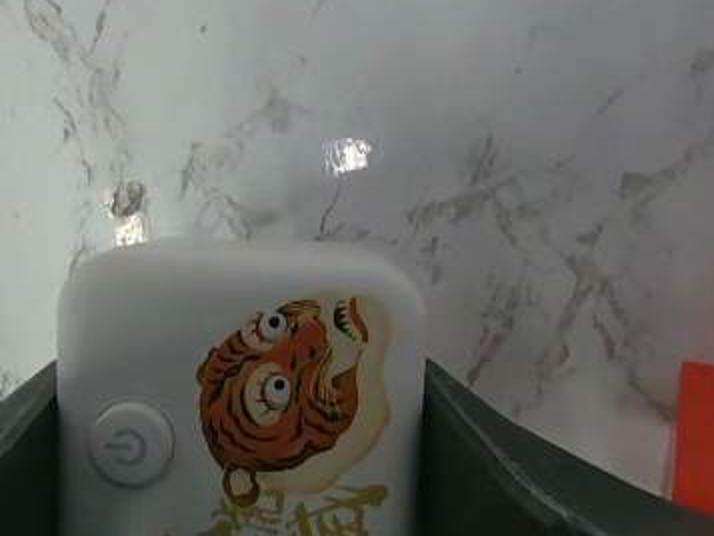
Q: Does the gap between the lens and the white plug cube seen at (241,427) exceed 5 cm? Answer yes or no.
A: yes
Q: How far would I have to move to get from the white plug cube seen at (241,427) to the point at (683,69) in a straight line in cm?
A: 10 cm
Q: Please report the distance between the lens and the point at (205,519). [cm]
A: 11 cm
